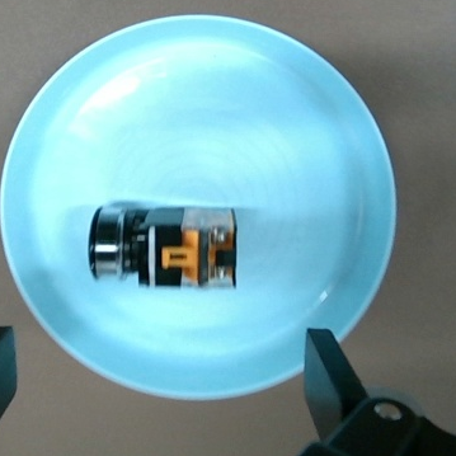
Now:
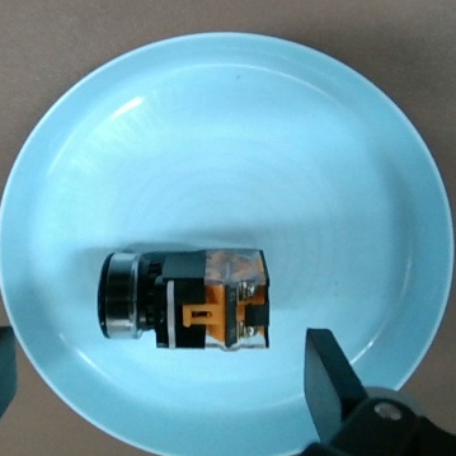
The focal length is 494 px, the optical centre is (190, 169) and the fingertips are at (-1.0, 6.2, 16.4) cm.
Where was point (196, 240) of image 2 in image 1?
[175, 199]
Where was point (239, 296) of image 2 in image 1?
[210, 241]
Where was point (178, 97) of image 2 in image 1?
[164, 72]
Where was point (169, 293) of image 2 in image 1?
[151, 237]
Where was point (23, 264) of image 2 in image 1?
[22, 216]
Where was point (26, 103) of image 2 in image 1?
[28, 75]
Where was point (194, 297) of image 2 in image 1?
[172, 240]
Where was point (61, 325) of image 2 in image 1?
[55, 274]
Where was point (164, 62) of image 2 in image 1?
[152, 41]
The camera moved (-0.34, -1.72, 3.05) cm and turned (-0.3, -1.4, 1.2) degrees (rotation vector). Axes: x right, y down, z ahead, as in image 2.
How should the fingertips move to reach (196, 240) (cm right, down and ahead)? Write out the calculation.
Match in image 1: (175, 199)
Lens distortion: small
Corrected for the turn = (175, 199) rotated by (0.3, 1.4, -1.2) degrees = (188, 197)
Parallax in y = 197 - 240 = -43 px
Pixels from centre = 197 - 169 = 28 px
Depth = (focal length * move down - pixels from centre * move ahead) / parallax = (494 * (-1.72) - 28 * 3.05) / (-43) = (-849.68 - 85.4) / (-43) = -935.08 / (-43) = 21.7 cm
Right of the camera = (x - centre x) * depth / focal length = (196 - 190) * 21.7 / 494 = 0.3 cm
Down from the camera = (y - centre y) * depth / focal length = (240 - 169) * 21.7 / 494 = 3.1 cm
Offset = (right, down, depth) - fingertips = (0.3, 3.1, 21.7) - (-1.0, 6.2, 16.4) = (1.3, -3.1, 5.3) cm
Between the fingers? no
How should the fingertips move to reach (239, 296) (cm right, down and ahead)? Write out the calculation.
Match in image 1: (210, 241)
Lens distortion: small
Corrected for the turn = (210, 241) rotated by (0.3, 1.4, -1.2) degrees = (224, 238)
Parallax in y = 238 - 296 = -58 px
Pixels from centre = 238 - 169 = 69 px
Depth = (focal length * move down - pixels from centre * move ahead) / parallax = (494 * (-1.72) - 69 * 3.05) / (-58) = (-849.68 - 210.45) / (-58) = -1060.13 / (-58) = 18.3 cm
Right of the camera = (x - centre x) * depth / focal length = (239 - 190) * 18.3 / 494 = 1.8 cm
Down from the camera = (y - centre y) * depth / focal length = (296 - 169) * 18.3 / 494 = 4.7 cm
Offset = (right, down, depth) - fingertips = (1.8, 4.7, 18.3) - (-1.0, 6.2, 16.4) = (2.8, -1.5, 1.9) cm
Between the fingers? no
